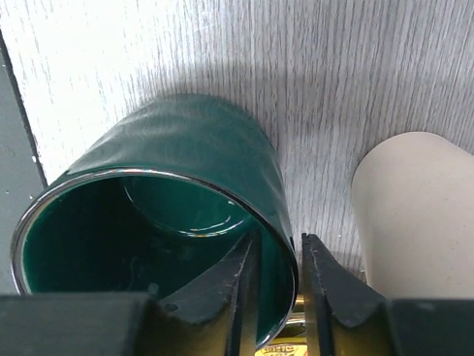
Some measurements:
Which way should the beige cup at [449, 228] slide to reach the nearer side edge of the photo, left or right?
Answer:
Right.
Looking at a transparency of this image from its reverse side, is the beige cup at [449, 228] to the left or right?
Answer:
Left.
